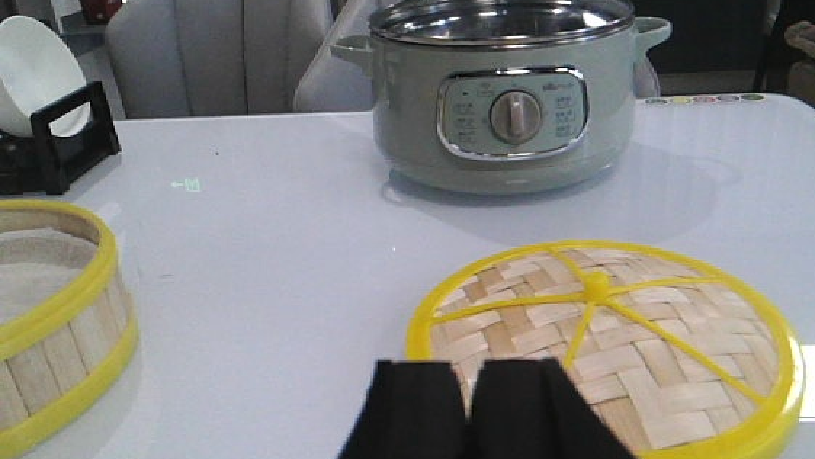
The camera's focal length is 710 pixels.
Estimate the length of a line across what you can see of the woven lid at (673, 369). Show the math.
Physical size ~ 21.5 cm
Edges: (453, 276), (795, 422)
Size in the image = sqrt((795 - 453)**2 + (422 - 276)**2) = 372 px
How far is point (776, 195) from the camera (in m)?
0.608
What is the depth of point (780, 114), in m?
0.797
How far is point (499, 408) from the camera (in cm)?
10.2
